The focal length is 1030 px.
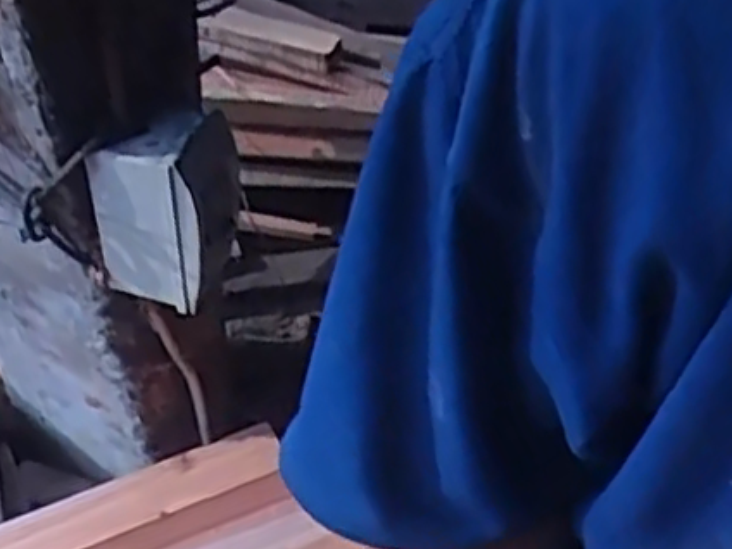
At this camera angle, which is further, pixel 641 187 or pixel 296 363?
pixel 296 363

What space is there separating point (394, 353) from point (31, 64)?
1.184 feet

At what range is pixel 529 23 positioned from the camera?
25.1cm

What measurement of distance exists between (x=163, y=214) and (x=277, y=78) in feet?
1.690

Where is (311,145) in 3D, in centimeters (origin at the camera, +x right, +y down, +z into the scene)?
(-6.0, -14.3, 116.2)

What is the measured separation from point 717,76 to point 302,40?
1.001m

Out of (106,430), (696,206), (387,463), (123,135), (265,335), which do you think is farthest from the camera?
(265,335)

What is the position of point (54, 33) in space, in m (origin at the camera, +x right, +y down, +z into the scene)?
(-0.183, -0.142, 0.625)

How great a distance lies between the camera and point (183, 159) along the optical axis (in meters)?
0.670

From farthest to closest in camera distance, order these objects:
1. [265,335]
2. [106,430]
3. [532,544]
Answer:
[265,335] → [106,430] → [532,544]

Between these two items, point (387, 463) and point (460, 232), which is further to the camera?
point (387, 463)

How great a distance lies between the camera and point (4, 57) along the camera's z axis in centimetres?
63.4

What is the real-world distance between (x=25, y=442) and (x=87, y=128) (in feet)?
1.980

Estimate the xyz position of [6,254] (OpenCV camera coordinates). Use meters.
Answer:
(-0.272, -0.015, 0.795)

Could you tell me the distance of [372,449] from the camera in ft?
1.256

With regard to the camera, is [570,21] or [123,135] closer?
[570,21]

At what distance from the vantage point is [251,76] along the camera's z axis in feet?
3.804

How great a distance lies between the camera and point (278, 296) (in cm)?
114.7

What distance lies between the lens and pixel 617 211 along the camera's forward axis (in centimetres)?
25.5

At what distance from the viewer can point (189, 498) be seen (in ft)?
2.754

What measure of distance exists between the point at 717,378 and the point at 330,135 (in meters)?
0.920

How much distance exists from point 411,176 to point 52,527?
65.0 centimetres

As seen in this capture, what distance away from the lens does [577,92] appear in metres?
0.249
